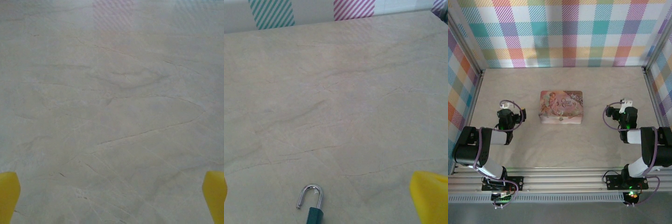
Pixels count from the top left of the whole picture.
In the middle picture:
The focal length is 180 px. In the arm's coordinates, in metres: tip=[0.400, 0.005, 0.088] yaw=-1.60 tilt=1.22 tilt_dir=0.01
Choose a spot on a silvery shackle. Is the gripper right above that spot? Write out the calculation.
Silvery shackle: at (320, 198)
Where the gripper would land: (324, 214)
Offset right in the image ≈ -0.004 m
Offset up in the image ≈ 0.016 m
Image right, in the arm's axes = (cos(yaw), sin(yaw)) = (cos(-1.60), sin(-1.60)) = (-0.029, -1.000)
Image up, in the arm's axes = (-sin(yaw), cos(yaw)) = (1.000, -0.029)
Move = offset right × image right + offset up × image up = -0.004 × (-0.029, -1.000) + 0.016 × (1.000, -0.029) = (0.016, 0.004) m
New position = tip + move = (0.400, 0.005) + (0.016, 0.004) = (0.416, 0.009) m
Length of the move = √(0.016² + 0.004²) = 0.016 m
Lined up (within 0.02 m)? 0.016 < 0.02, so yes
